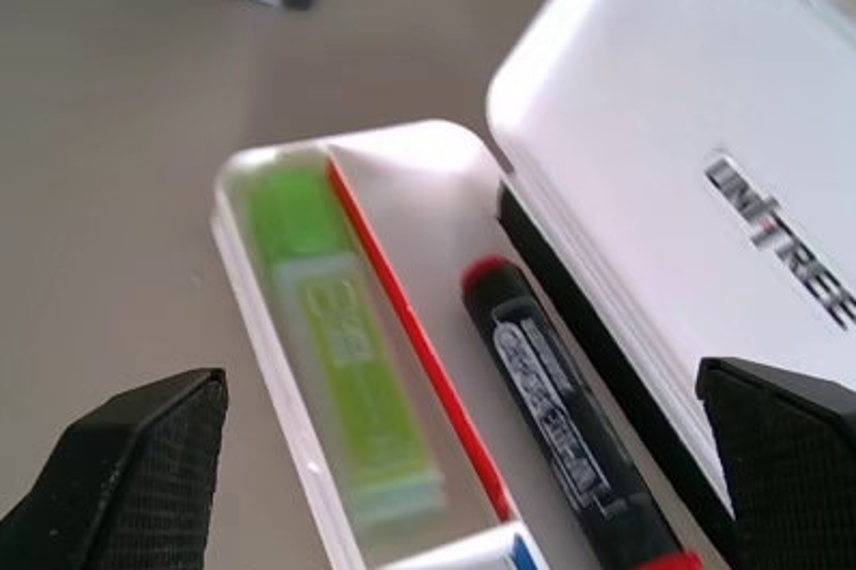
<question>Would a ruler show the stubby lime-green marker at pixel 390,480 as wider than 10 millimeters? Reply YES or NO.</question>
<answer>YES</answer>
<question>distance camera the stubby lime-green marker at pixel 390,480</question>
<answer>193 millimeters</answer>
